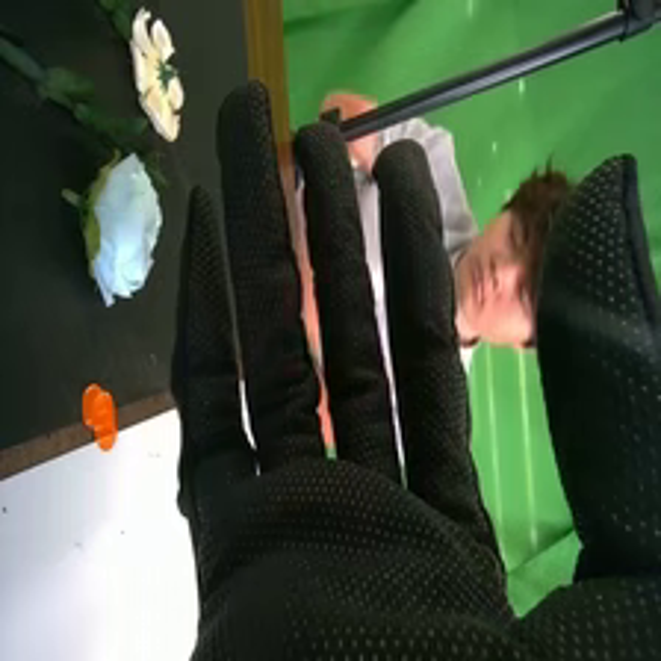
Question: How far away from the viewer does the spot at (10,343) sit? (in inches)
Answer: 5.2in

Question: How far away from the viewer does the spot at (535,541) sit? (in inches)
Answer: 46.4in

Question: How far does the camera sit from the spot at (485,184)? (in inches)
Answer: 49.2in

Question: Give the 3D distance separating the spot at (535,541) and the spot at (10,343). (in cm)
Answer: 141.1cm

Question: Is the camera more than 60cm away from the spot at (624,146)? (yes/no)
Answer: yes

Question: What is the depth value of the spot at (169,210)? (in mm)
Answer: 230mm

